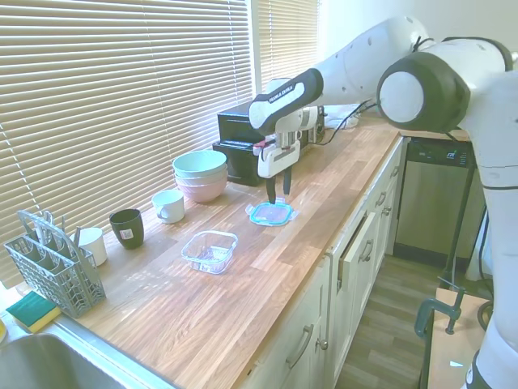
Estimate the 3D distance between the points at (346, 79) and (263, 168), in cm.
35.8
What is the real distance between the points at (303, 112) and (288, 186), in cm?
29.7
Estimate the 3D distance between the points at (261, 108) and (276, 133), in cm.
7.6
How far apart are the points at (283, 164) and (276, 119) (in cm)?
23.8
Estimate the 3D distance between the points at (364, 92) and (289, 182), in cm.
46.9
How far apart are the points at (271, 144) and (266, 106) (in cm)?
17.1
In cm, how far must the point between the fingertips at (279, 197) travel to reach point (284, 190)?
4.2
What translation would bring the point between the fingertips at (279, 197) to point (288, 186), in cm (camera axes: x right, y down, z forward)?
2.9, -3.3, 1.7
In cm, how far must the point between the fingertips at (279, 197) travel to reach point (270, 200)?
4.8
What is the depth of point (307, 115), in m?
0.768
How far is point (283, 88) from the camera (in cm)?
65.6
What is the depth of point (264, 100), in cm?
71.6
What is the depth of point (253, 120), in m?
0.751
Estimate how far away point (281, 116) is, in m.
0.685
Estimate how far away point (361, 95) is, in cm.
57.0
